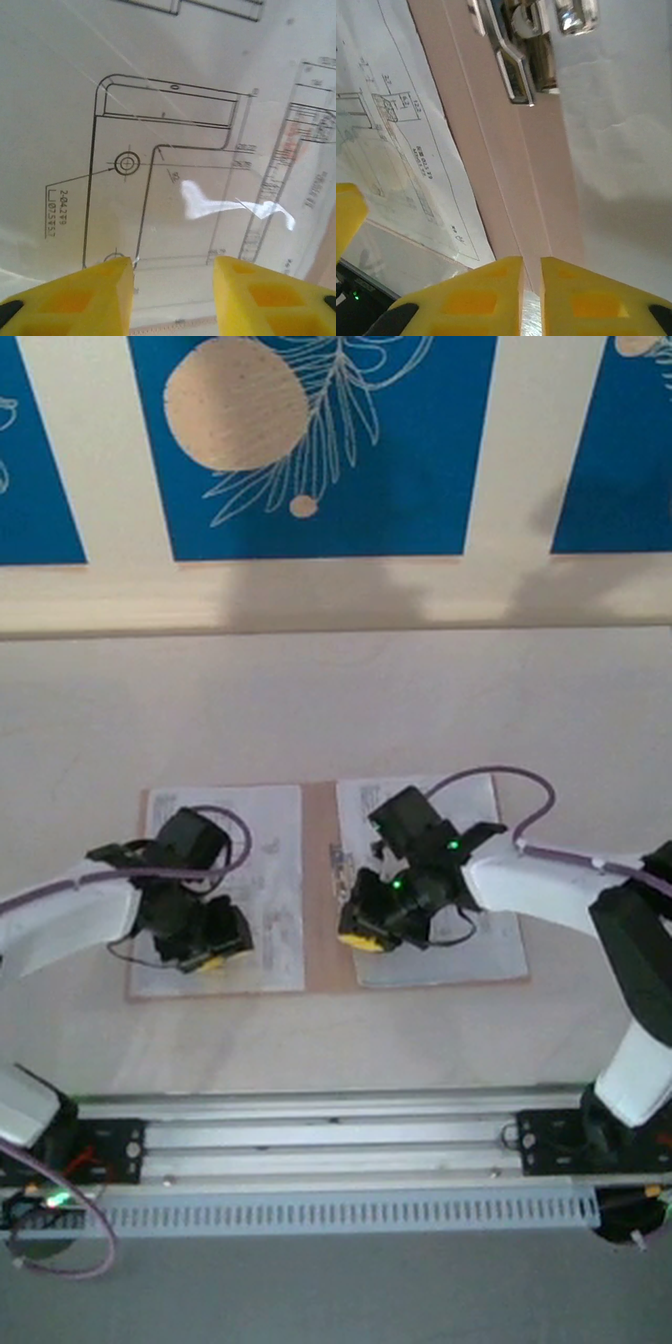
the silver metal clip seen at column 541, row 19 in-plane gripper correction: right by 0 cm / up by 7 cm
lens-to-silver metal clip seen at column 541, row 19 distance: 8 cm
